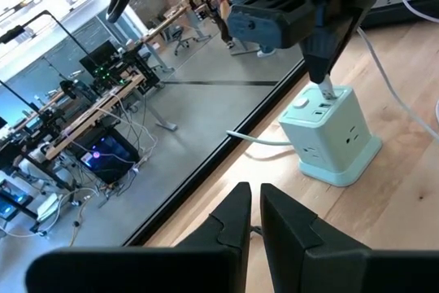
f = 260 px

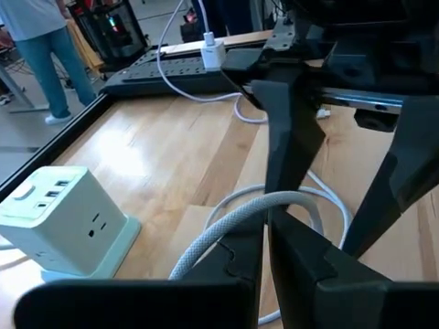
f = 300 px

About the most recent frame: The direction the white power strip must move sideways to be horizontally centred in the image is right.
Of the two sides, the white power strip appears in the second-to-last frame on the right.
